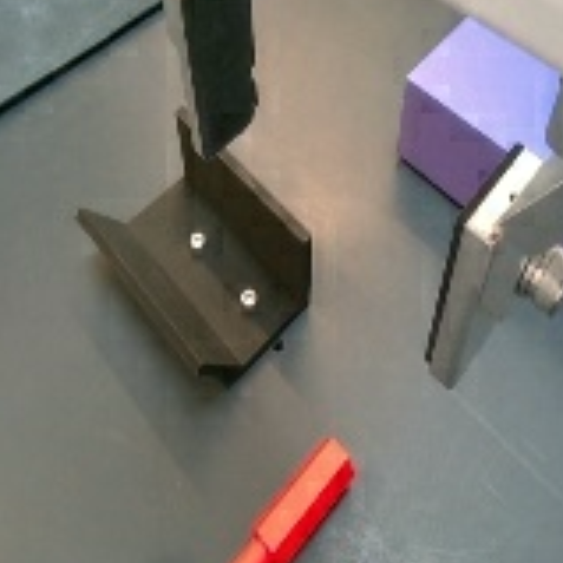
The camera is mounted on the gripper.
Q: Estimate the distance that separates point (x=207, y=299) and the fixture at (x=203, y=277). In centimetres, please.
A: 1.3 centimetres
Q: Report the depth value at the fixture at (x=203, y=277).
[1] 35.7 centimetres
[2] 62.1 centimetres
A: [1] 35.7 centimetres
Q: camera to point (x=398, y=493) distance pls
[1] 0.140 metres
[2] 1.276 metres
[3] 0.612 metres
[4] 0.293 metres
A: [4] 0.293 metres
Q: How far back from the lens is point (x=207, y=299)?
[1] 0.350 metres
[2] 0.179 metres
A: [1] 0.350 metres
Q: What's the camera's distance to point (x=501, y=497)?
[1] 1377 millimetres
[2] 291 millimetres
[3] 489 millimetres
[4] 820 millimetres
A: [2] 291 millimetres
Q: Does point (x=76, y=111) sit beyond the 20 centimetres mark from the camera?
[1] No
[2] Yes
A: [2] Yes
